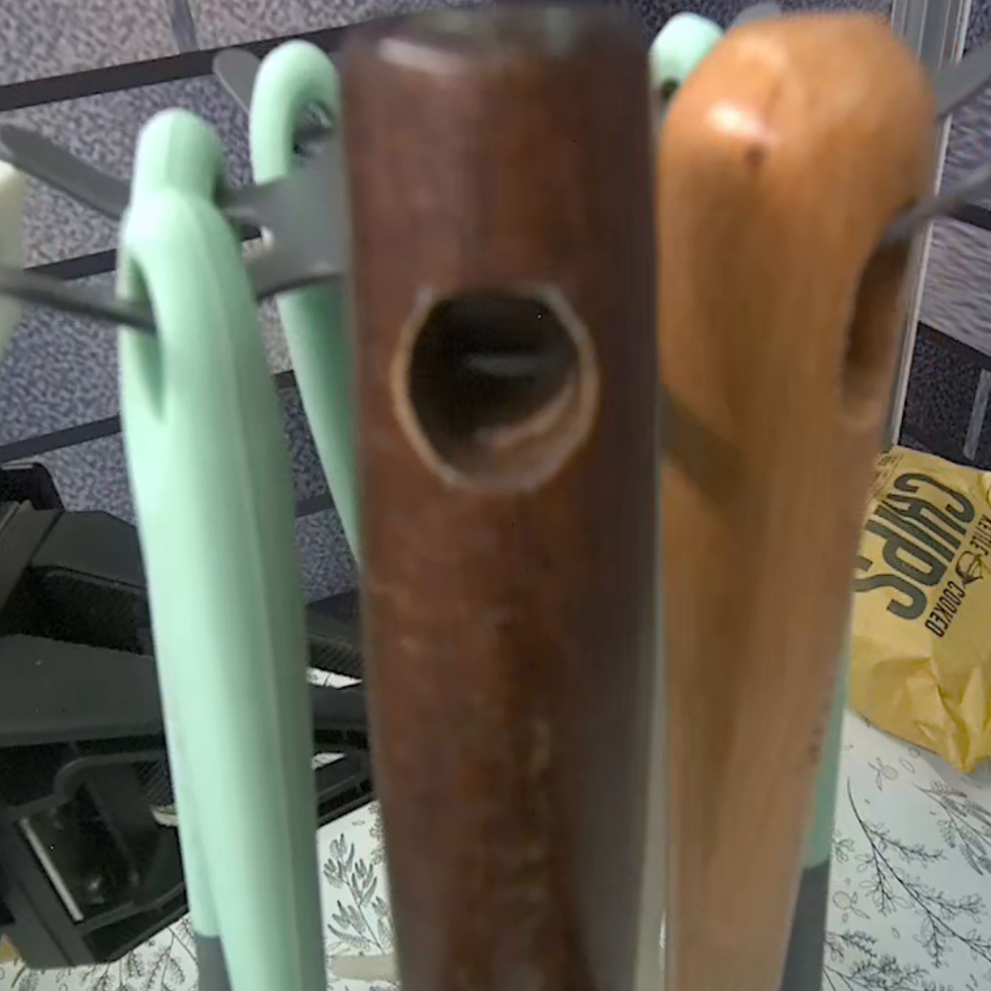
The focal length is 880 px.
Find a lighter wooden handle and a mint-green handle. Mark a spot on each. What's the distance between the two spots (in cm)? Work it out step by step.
Lighter wooden handle: pixel (795, 134), depth ≈ 5.9 cm
Mint-green handle: pixel (200, 418), depth ≈ 7.4 cm
Gap in the image plane ≈ 4.8 cm
Depth gap = 7.4 − 5.9 = 1.5 cm
Straight-line distance = √(gap in the image plane² + depth gap²) = √(4.8² + 1.5²) = 5.0 cm
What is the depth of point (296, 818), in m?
0.091
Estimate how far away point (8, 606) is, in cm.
16.2
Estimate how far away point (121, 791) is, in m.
0.160
